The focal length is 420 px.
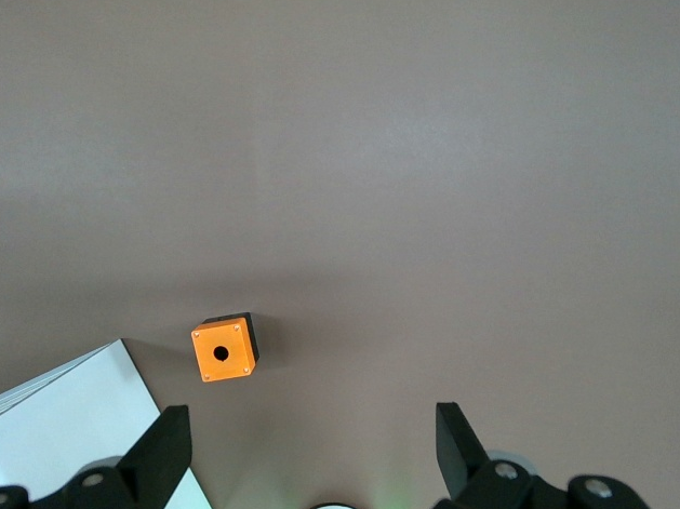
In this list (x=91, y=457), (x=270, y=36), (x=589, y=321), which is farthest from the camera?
(x=589, y=321)

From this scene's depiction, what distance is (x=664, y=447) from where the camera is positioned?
65.5 cm

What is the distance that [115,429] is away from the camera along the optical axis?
1.790 feet

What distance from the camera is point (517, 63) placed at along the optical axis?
1.905ft

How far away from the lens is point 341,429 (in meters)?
0.662

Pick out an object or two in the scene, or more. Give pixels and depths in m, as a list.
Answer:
- cabinet (57, 419): 0.465 m

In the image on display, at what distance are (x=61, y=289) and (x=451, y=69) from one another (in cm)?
66.6

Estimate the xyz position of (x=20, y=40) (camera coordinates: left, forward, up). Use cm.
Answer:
(45.3, 59.1, 30.3)

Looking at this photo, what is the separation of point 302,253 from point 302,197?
83mm

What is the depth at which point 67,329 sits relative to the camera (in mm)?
648

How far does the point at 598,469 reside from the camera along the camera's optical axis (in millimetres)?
662

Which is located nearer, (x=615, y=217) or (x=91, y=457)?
(x=91, y=457)

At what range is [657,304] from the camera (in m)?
0.623

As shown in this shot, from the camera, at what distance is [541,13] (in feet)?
1.874

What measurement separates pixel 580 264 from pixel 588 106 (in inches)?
8.90

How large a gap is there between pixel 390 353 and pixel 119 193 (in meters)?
0.473

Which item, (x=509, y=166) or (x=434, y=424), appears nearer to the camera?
(x=509, y=166)

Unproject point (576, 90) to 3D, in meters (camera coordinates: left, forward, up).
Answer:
(-0.333, 0.584, 0.231)
